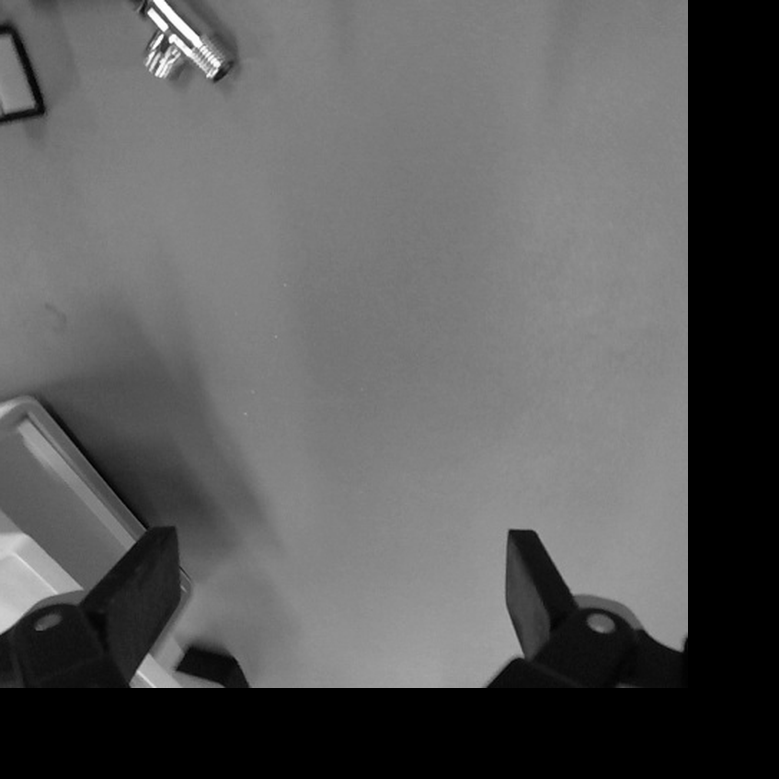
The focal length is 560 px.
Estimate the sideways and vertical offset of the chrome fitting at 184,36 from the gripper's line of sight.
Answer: 9 centimeters left and 21 centimeters up in the gripper's own frame.
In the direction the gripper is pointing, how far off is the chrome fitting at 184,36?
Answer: 13 centimeters forward.
